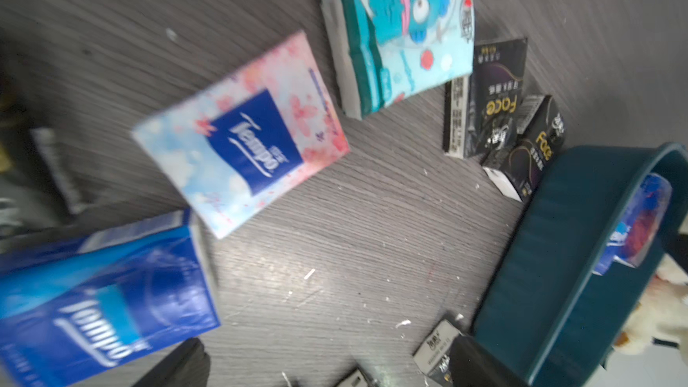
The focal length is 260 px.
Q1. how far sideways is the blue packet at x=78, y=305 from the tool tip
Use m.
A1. left: 0.092 m

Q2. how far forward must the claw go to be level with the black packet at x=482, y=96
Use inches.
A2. 4.3 in

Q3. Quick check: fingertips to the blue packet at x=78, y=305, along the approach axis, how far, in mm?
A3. 10 mm

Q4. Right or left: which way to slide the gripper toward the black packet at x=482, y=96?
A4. right

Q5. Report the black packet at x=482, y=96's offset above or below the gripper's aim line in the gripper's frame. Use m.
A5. up: 0.071 m

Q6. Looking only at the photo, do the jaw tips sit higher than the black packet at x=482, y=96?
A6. no

